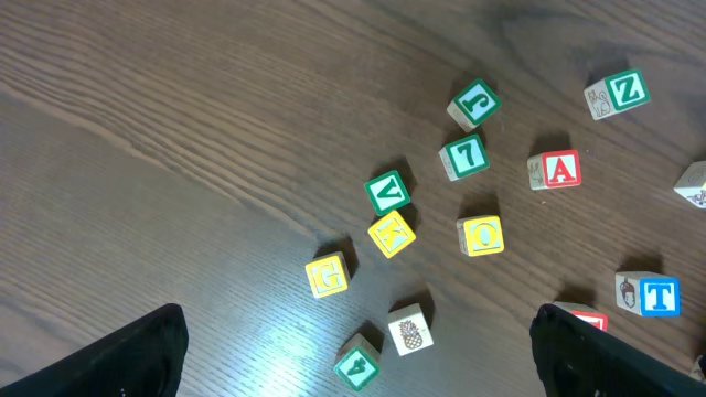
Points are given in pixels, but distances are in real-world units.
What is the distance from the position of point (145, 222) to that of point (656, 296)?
17.85 inches

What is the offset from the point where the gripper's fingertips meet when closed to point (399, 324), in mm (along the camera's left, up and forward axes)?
(-38, -71, 202)

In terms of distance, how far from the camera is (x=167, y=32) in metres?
0.349

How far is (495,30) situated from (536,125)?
95 mm

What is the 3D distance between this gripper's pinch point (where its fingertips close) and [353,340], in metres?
0.245

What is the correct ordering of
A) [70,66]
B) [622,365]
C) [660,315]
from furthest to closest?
1. [70,66]
2. [660,315]
3. [622,365]

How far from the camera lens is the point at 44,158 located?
35.4 cm

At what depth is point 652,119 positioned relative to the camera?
31.7 cm

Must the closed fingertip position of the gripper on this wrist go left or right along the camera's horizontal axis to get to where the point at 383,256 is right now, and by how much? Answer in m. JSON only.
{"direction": "right", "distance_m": 0.026}

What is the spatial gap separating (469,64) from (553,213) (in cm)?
15.5

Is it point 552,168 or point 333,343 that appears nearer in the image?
point 552,168

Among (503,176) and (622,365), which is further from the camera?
(503,176)

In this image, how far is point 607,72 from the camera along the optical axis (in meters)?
0.321

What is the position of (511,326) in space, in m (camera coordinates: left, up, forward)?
(-0.140, -0.115, 0.321)

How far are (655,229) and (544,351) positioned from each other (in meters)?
0.316

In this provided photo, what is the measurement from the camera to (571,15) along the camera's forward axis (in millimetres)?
324

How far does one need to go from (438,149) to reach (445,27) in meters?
0.115

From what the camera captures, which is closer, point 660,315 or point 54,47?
point 660,315

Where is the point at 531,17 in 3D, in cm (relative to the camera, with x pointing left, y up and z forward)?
(-16.1, 16.7, 32.7)

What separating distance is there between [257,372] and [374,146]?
238 mm

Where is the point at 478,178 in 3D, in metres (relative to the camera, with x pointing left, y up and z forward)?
(-0.112, 0.019, 0.326)

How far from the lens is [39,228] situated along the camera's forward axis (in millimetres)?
352

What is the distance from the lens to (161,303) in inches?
13.46

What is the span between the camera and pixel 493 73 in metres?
0.327

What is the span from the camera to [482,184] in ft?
1.068

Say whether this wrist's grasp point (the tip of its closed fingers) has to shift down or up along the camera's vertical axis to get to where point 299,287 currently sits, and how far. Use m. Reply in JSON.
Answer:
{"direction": "down", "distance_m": 0.049}

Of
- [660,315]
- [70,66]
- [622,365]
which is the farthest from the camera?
[70,66]
